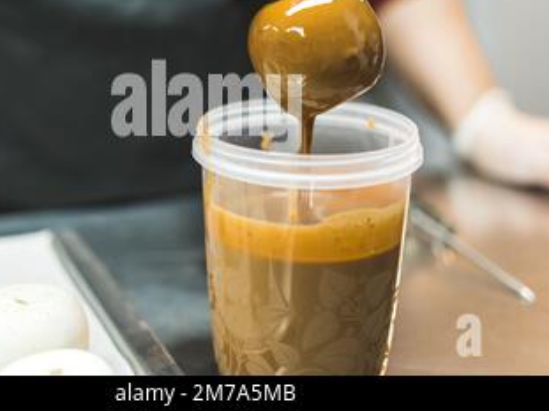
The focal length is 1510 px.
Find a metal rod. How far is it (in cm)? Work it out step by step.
Pixel: (468, 251)
Opposite edges: (412, 210), (533, 300)
Apparent size = √((533 - 412)² + (300 - 210)²) = 151 px
Real size ≈ 10.3 cm
Depth = focal length × real size / apparent size = 1510 × 10.3 / 151 = 103.0 cm
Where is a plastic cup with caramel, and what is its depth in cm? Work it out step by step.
Pixel: (306, 235)
Opposite edges: (299, 373), (323, 115)
Apparent size = √((323 - 299)² + (373 - 115)²) = 259 px
Real size ≈ 14.0 cm
Depth = focal length × real size / apparent size = 1510 × 14.0 / 259 = 81.6 cm
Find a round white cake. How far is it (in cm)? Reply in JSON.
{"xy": [20, 327], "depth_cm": 81.6}
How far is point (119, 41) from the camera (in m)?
1.162
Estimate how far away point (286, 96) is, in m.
0.823
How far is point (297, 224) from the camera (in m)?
0.801
